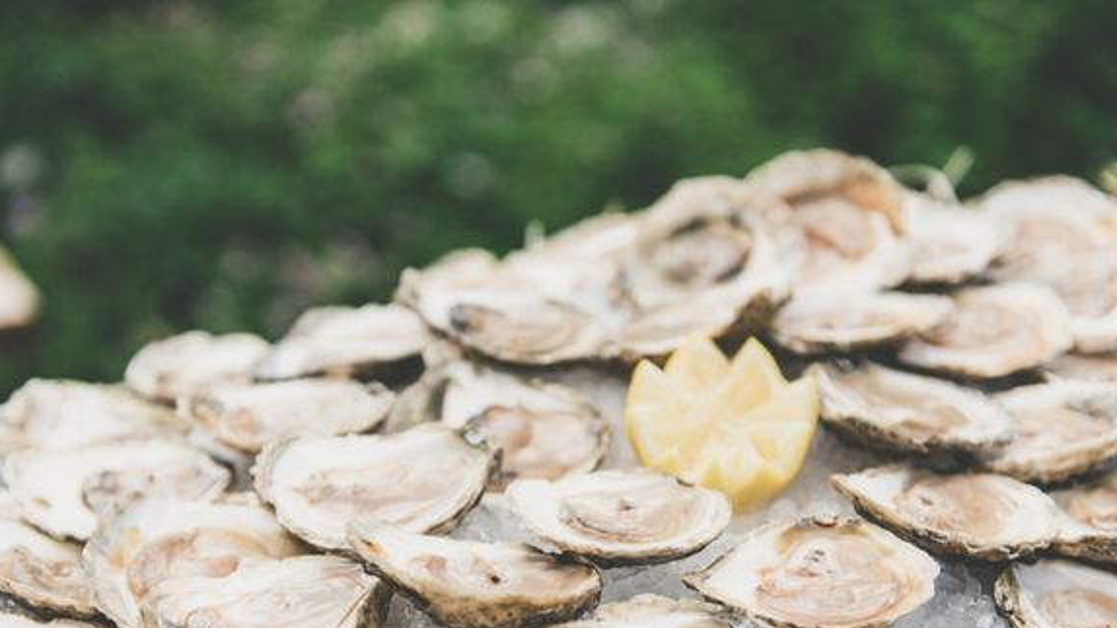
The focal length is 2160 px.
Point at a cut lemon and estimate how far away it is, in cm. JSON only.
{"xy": [722, 418], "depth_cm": 73.7}
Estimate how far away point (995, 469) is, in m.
0.73
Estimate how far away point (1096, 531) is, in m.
0.70
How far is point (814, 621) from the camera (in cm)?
65.7
